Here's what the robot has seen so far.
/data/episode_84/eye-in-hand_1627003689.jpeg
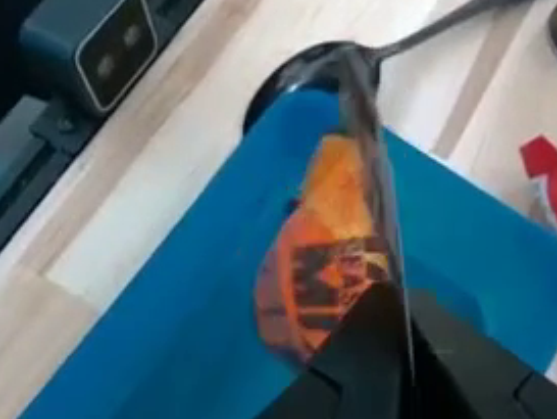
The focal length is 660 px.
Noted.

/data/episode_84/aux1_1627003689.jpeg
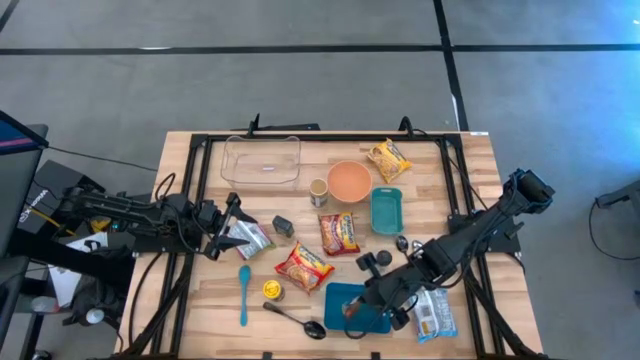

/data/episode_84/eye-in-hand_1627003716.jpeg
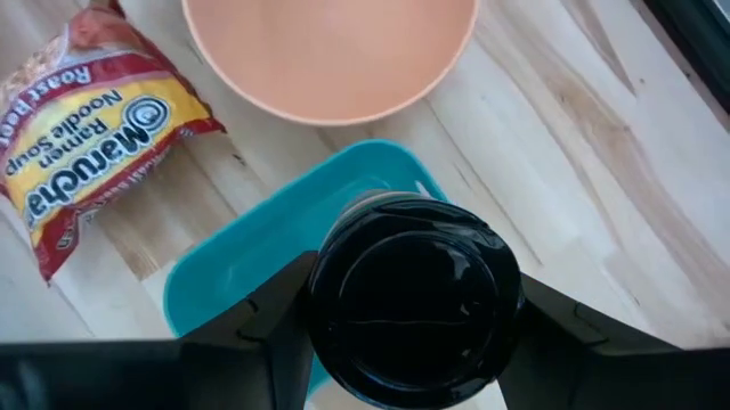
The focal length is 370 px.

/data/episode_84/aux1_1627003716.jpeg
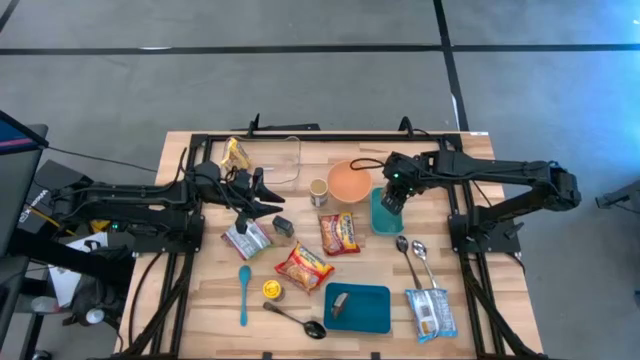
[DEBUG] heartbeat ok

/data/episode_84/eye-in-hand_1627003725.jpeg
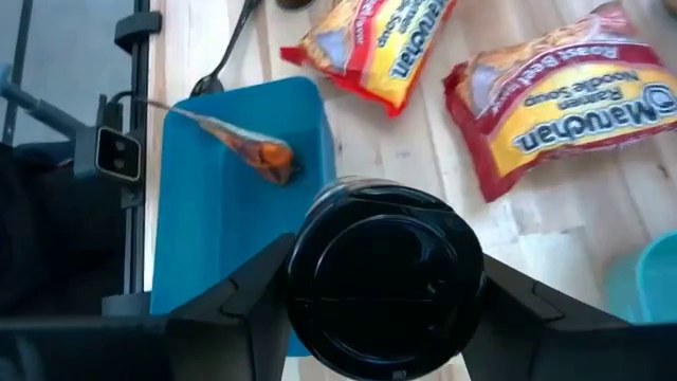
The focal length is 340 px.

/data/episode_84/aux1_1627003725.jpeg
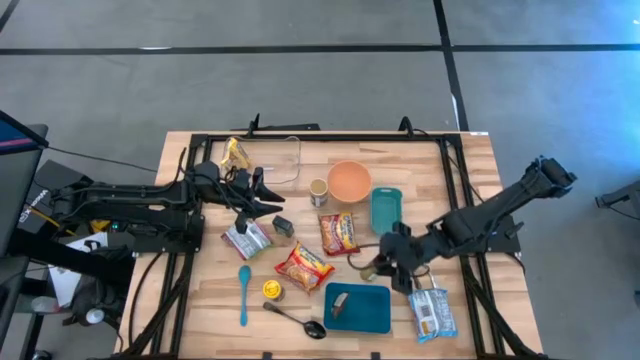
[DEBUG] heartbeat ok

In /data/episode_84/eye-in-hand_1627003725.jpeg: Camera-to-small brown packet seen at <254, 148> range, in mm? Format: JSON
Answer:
{"value_mm": 251}
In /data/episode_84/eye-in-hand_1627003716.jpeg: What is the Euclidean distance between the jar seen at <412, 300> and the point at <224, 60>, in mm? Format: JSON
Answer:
{"value_mm": 167}
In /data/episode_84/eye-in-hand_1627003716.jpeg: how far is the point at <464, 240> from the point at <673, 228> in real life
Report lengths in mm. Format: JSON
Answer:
{"value_mm": 277}
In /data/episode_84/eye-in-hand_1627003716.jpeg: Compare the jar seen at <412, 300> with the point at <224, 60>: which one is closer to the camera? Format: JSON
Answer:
{"value": "jar seen at <412, 300>"}
